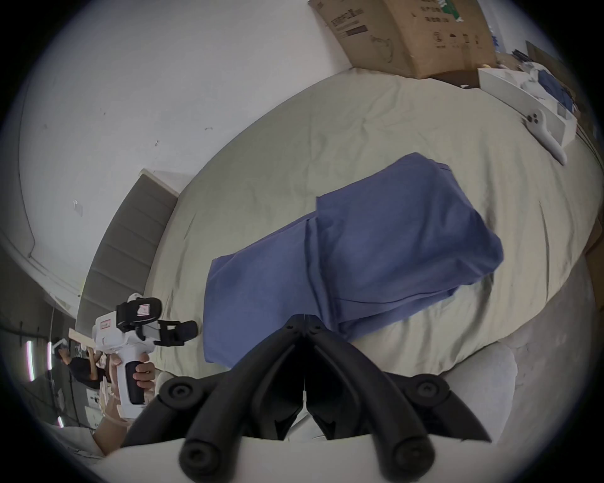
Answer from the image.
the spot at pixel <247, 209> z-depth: 38.6 cm
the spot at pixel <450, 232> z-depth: 13.1 cm
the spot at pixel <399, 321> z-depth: 14.9 cm
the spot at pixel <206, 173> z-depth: 86.9 cm
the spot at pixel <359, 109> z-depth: 35.9 cm
